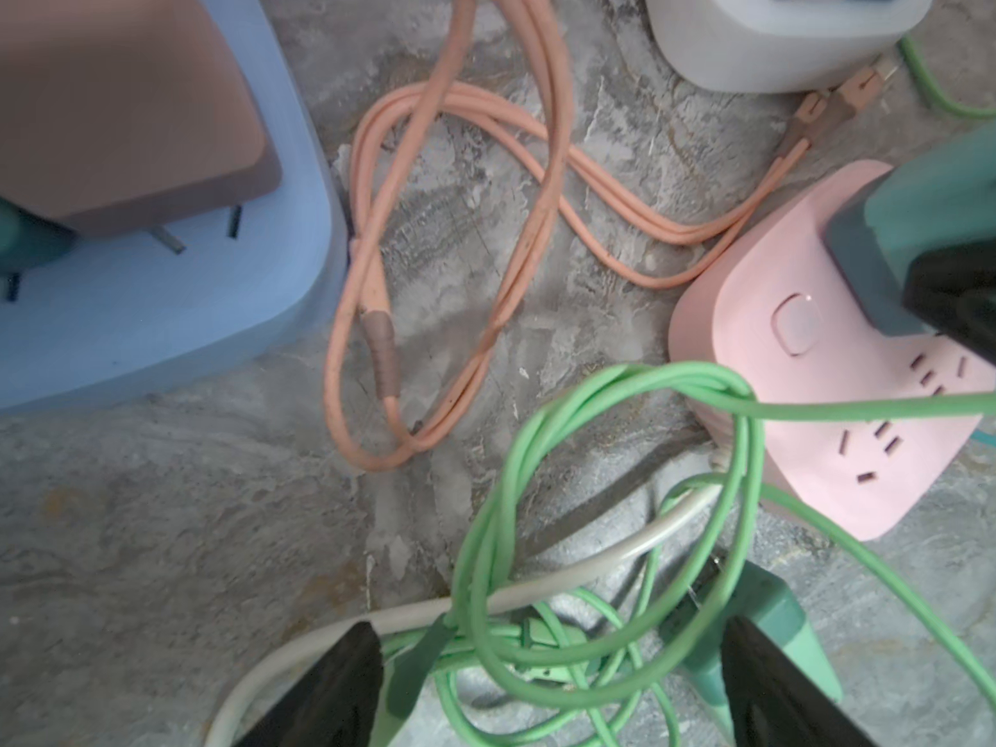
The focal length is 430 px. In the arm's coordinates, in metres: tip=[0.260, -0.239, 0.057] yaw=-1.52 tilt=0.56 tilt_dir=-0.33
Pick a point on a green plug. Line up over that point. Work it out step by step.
Green plug: pixel (761, 599)
Where the gripper would land: (519, 581)
Offset right in the image ≈ 0.074 m
Offset up in the image ≈ -0.008 m
Image right, in the arm's axes = (cos(yaw), sin(yaw)) = (cos(-1.52), sin(-1.52)) = (0.051, -0.999)
Image up, in the arm's axes = (-sin(yaw), cos(yaw)) = (0.999, 0.051)
Move = offset right · image right + offset up · image up = 0.074 · (0.051, -0.999) + (-0.008) · (0.999, 0.051) = (-0.004, -0.074) m
Target = tip + move = (0.260, -0.239) + (-0.004, -0.074) = (0.256, -0.313) m
Length of the move = √((-0.004)² + (-0.074)²) = 0.074 m
Already lined up (within 0.02 m)? 0.074 ≥ 0.02, so no
